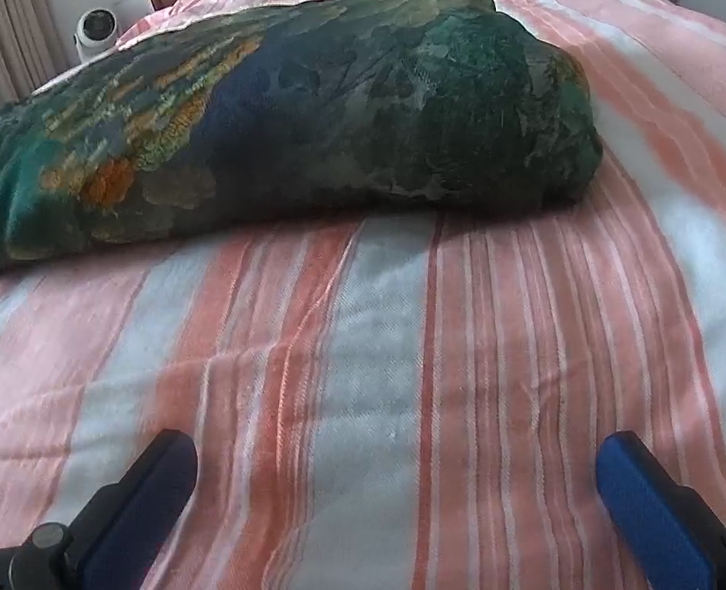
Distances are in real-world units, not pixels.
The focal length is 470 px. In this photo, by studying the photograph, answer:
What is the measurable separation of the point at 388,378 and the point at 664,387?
88mm

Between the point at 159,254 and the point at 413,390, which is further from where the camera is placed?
the point at 159,254

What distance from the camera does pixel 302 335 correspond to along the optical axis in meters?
0.164

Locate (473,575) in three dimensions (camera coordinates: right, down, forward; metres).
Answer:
(0.027, 0.071, 0.101)

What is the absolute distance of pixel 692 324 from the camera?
0.131 metres

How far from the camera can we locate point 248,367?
0.517 feet

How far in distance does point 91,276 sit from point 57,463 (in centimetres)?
10.5

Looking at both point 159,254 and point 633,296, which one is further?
point 159,254

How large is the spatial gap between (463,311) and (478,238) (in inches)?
1.48

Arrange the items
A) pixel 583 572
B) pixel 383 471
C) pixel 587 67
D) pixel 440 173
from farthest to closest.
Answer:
1. pixel 587 67
2. pixel 440 173
3. pixel 383 471
4. pixel 583 572

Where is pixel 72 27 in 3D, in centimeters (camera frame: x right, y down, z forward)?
(-154.4, -138.6, 181.6)

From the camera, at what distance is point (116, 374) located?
0.163m

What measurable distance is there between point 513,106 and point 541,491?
0.132 metres

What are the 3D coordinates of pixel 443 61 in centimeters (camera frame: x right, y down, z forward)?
(3.0, -8.9, 16.1)

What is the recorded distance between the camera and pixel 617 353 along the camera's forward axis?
5.27 inches

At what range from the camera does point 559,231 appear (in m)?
0.176

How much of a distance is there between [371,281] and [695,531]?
136mm

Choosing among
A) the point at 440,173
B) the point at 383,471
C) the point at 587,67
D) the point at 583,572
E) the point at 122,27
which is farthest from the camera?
the point at 122,27

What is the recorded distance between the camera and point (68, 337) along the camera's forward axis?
0.182m

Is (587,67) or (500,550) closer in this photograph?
(500,550)

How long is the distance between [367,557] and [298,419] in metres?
0.048

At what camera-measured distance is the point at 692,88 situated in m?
0.254

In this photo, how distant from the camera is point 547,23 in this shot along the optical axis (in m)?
0.418
